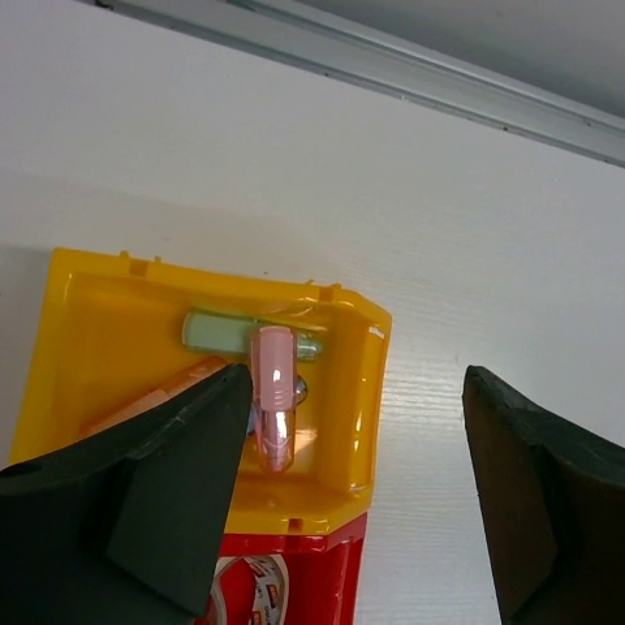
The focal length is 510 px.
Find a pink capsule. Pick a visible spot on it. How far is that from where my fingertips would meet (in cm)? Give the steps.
Where the fingertips would meet: pixel (353, 371), depth: about 14.9 cm
Pink capsule: pixel (271, 350), depth: about 29.2 cm
Forward = object depth - fingertip depth = 29.2 - 14.9 = 14.3 cm
Right of the fingertips: about -5.2 cm
Down from the fingertips: about 0.4 cm
Total distance = sqrt(forward^2 + right^2 + down^2) = sqrt(14.3^2 + (-5.2)^2 + 0.4^2) = 15.2 cm
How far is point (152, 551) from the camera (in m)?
0.086
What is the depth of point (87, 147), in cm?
29.9
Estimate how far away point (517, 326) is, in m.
0.389
